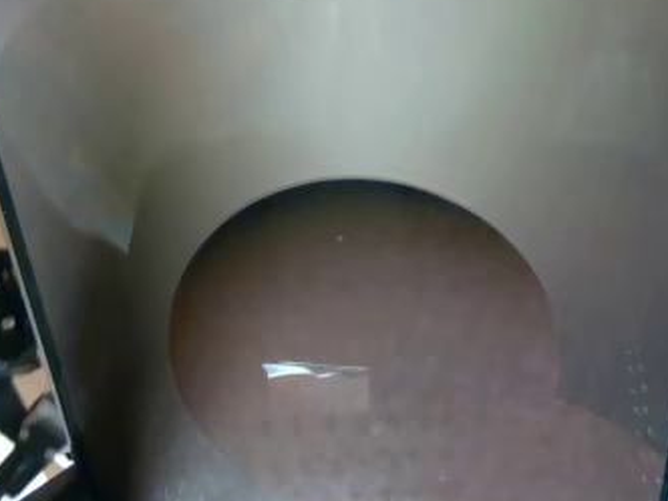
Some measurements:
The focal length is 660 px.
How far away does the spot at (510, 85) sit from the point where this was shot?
~67 mm
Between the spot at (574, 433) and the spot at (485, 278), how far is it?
~24 mm
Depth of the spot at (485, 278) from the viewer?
~75 mm
